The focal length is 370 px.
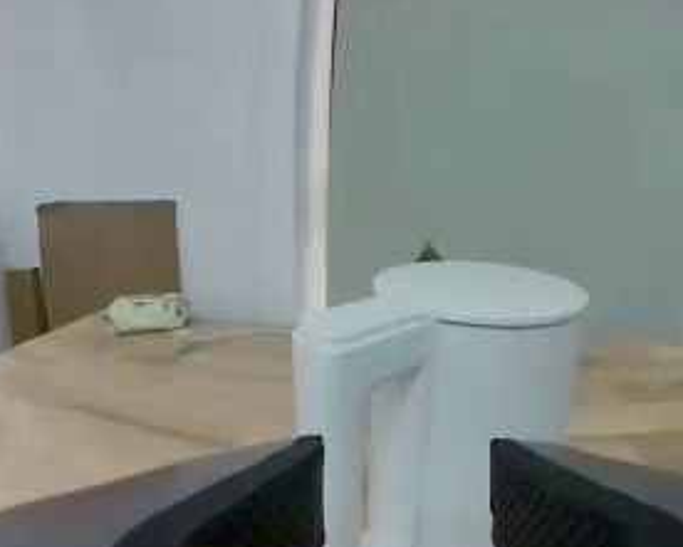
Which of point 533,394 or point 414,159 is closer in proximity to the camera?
point 533,394

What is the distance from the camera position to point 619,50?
0.719 m

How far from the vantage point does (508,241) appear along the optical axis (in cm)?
91.0

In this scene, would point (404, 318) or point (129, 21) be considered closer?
point (404, 318)

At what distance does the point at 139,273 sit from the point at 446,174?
35.64 inches

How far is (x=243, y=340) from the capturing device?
2.455 ft

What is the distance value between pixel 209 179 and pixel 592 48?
105.6cm

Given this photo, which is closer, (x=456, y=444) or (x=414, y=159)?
(x=456, y=444)

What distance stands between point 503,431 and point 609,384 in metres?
0.490

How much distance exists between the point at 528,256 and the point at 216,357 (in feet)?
2.563

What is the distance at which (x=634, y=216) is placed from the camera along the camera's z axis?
800mm

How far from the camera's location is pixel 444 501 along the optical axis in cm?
18.8

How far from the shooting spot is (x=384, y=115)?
0.927 m

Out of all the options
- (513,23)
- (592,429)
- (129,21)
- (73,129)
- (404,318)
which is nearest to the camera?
(404,318)

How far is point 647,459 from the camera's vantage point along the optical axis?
32.9 cm

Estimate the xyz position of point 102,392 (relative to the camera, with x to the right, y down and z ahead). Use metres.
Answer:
(-0.376, 0.184, 0.540)

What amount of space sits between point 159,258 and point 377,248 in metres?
0.608

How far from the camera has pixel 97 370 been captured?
1.997 feet

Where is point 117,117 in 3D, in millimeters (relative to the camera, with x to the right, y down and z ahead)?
(-662, -441, 987)

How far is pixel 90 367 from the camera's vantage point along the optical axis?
61.5 cm

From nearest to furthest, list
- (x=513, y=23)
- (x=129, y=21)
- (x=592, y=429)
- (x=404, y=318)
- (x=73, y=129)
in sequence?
(x=404, y=318) < (x=592, y=429) < (x=513, y=23) < (x=129, y=21) < (x=73, y=129)

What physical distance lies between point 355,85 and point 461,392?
0.944m

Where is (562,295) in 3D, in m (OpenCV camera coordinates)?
(0.120, 0.013, 0.180)
